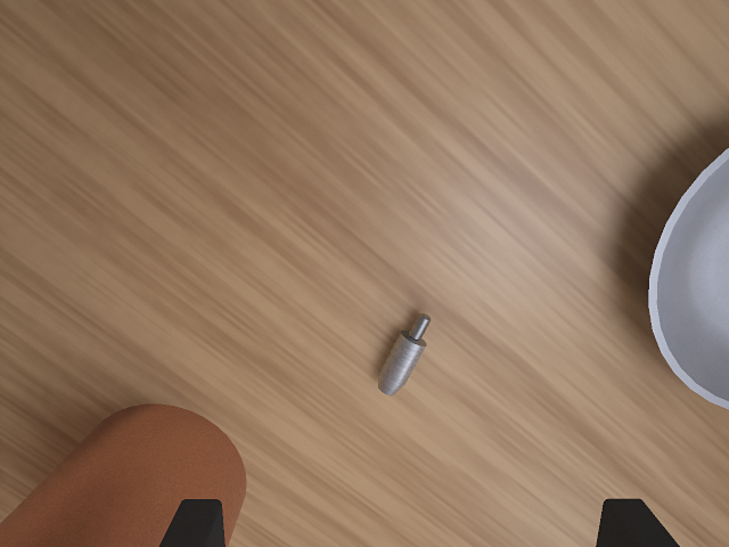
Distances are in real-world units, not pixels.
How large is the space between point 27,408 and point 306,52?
195mm

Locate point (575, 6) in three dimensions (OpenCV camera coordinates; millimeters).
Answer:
(75, -95, 167)

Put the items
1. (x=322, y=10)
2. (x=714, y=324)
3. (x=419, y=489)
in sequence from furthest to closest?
(x=419, y=489) > (x=714, y=324) > (x=322, y=10)

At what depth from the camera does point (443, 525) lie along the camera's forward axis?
8.81 inches

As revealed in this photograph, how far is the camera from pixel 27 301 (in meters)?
0.196

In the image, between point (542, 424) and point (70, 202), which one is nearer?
point (70, 202)

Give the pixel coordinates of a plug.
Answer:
[403,357]

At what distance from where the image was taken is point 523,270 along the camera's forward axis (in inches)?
7.54

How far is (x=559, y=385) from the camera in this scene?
20.5cm

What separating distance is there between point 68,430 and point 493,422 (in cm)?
19.2

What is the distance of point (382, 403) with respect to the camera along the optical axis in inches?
8.16

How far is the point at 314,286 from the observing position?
7.63 inches

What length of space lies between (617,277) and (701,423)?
0.268 feet

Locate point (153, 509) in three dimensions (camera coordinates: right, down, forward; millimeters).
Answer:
(-71, 79, 157)

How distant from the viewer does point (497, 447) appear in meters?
0.213

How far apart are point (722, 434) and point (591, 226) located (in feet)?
0.386

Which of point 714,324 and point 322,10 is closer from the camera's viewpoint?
point 322,10

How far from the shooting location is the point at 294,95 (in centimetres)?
17.5
